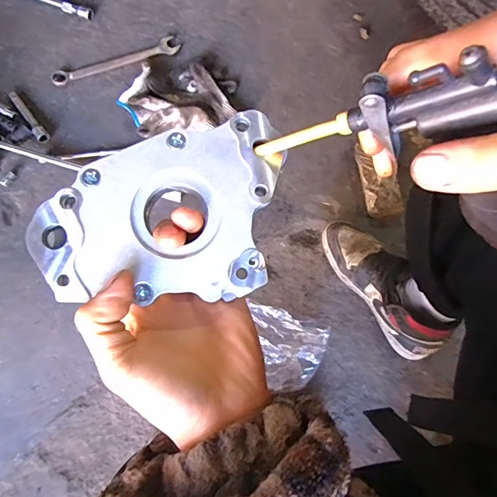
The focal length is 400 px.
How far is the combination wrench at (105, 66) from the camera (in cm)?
78.0
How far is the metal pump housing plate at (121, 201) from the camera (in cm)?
23.7
